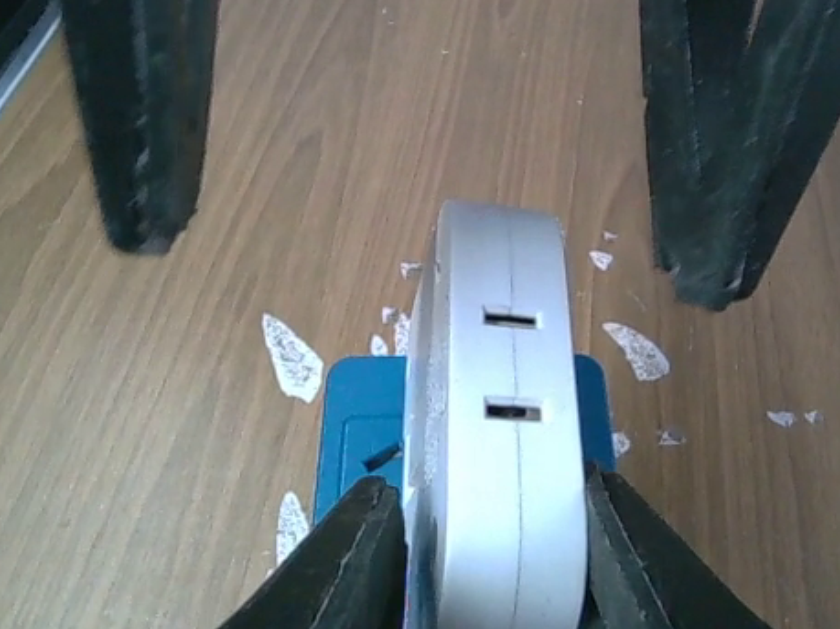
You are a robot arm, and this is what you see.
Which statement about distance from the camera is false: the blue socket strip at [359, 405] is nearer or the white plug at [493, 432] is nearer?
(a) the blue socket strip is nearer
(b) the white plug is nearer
a
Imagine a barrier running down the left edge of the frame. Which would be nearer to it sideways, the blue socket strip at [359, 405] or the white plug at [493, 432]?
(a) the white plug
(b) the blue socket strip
b
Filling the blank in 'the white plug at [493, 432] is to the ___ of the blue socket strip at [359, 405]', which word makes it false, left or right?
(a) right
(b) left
b
